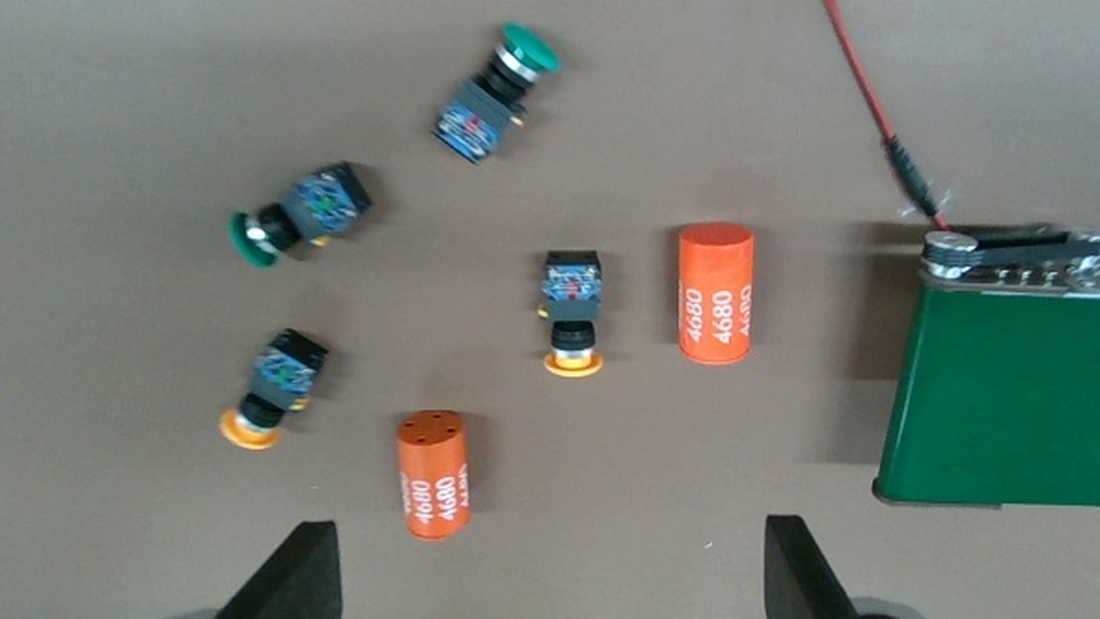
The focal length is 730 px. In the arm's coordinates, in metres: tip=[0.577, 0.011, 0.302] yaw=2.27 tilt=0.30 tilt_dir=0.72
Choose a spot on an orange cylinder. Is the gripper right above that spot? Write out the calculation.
Orange cylinder: pixel (715, 248)
Spot straight below the gripper: (582, 172)
Gap right in the image ~ 0.080 m
Gap up in the image ~ -0.037 m
Image right, in the arm's axes = (cos(yaw), sin(yaw)) = (cos(2.27), sin(2.27)) = (-0.644, 0.765)
Image up, in the arm's axes = (-sin(yaw), cos(yaw)) = (-0.765, -0.644)
Move = gap right * image right + gap up * image up = 0.080 * (-0.644, 0.765) + (-0.037) * (-0.765, -0.644) = (-0.023, 0.085) m
New position = tip + move = (0.577, 0.011) + (-0.023, 0.085) = (0.554, 0.096) m
Length of the move = sqrt((-0.023)**2 + 0.085**2) = 0.088 m
Lined up (within 0.02 m)? 0.088 >= 0.02, so no
